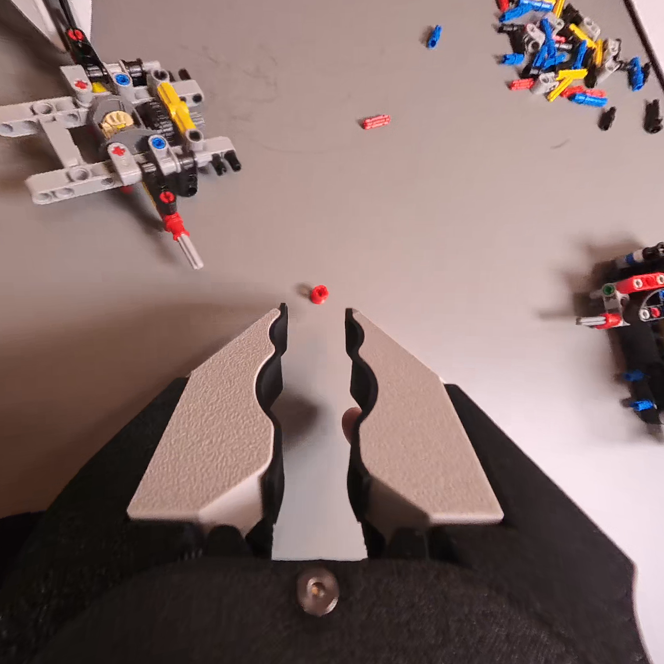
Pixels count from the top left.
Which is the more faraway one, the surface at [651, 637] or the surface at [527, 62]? surface at [527, 62]
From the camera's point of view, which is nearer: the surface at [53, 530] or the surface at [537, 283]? surface at [53, 530]
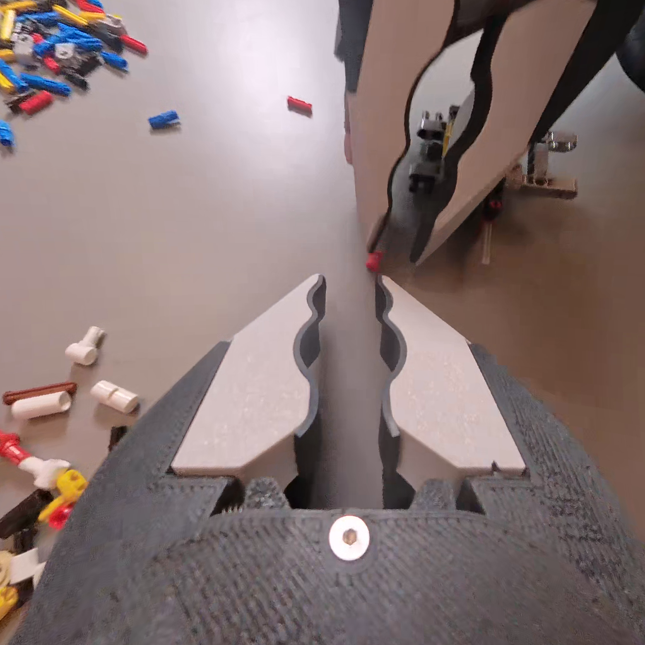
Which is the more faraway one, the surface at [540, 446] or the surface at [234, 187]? surface at [234, 187]
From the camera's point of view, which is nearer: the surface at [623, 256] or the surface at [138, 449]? surface at [138, 449]
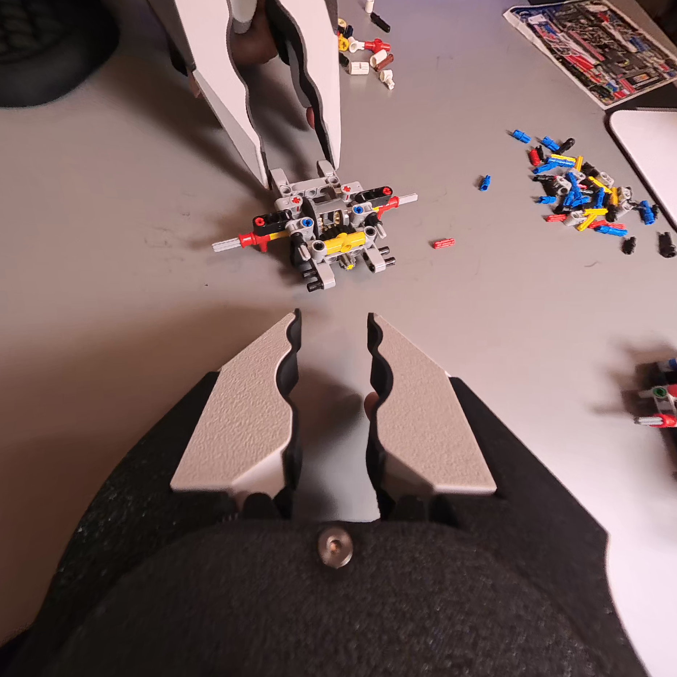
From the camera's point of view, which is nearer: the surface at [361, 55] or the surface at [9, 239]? surface at [9, 239]
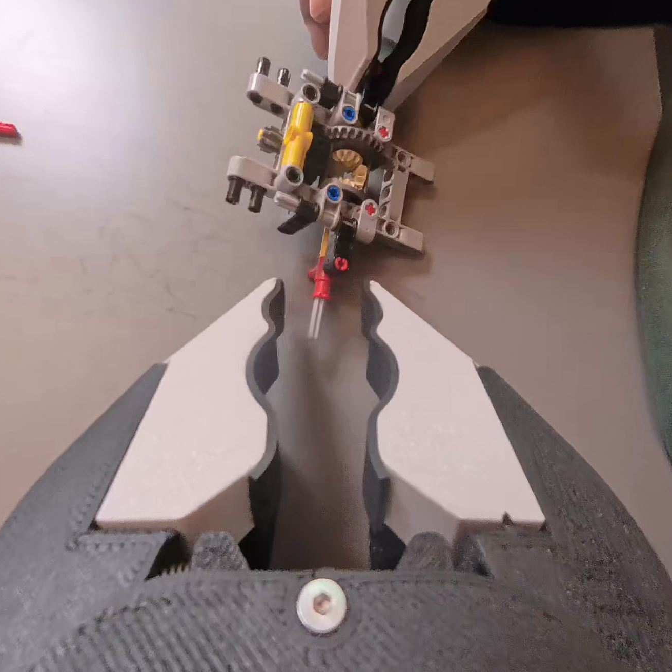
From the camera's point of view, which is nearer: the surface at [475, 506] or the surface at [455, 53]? surface at [475, 506]
